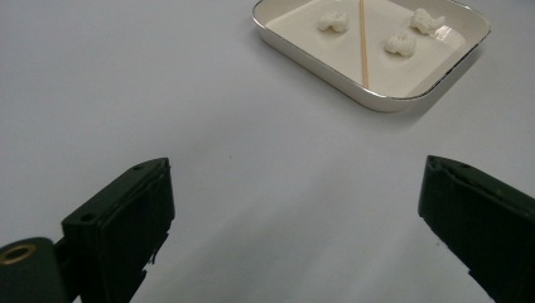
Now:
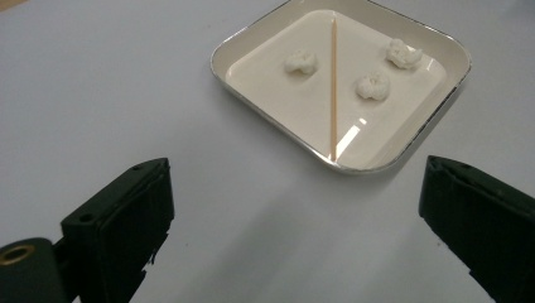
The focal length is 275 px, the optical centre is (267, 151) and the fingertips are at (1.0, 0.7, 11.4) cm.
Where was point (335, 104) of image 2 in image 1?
[365, 57]
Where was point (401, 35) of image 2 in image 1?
[424, 7]
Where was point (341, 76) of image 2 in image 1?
[370, 36]
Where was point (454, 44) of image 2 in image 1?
[473, 14]
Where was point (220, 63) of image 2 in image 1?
[260, 14]
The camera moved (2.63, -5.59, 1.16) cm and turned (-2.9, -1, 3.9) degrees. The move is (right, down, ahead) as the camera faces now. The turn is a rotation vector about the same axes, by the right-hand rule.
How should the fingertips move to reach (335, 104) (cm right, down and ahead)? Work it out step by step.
Same point in image 1: (365, 57)
Lens distortion: small
Without the rotation = (365, 57) rotated by (2.9, 1, -3.9) degrees = (365, 34)
Parallax in y = 34 − 104 = -70 px
Pixels from centre = 34 − 151 = -117 px
Depth = (focal length × move down − pixels from centre × move ahead) / parallax = (275 × (-5.59) − (-117) × 1.16) / (-70) = (-1537.25 − (-135.72)) / (-70) = -1401.53 / (-70) = 20.0 cm
Right of the camera = (x − centre x) × depth / focal length = (335 − 267) × 20.0 / 275 = 4.9 cm
Down from the camera = (y − centre y) × depth / focal length = (104 − 151) × 20.0 / 275 = -3.4 cm
From the fingertips = (right, down, depth) − fingertips = (4.9, -3.4, 20.0) − (1.0, 0.7, 11.4) = (3.9, -4.1, 8.6) cm
Is that point where the fingertips would close? no
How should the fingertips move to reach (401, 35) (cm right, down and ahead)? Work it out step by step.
Same point in image 1: (424, 7)
Lens distortion: small
Without the rotation = (424, 7) rotated by (2.9, 1, -3.9) degrees = (424, -24)
Parallax in y = -24 − 35 = -59 px
Pixels from centre = -24 − 151 = -175 px
Depth = (focal length × move down − pixels from centre × move ahead) / parallax = (275 × (-5.59) − (-175) × 1.16) / (-59) = (-1537.25 − (-203)) / (-59) = -1334.25 / (-59) = 22.6 cm
Right of the camera ≈ 11.2 cm
Down from the camera ≈ -9.7 cm
From the fingertips = (right, down, depth) − fingertips = (11.2, -9.7, 22.6) − (1.0, 0.7, 11.4) = (10.2, -10.4, 11.2) cm
Is that point where the fingertips would close? no
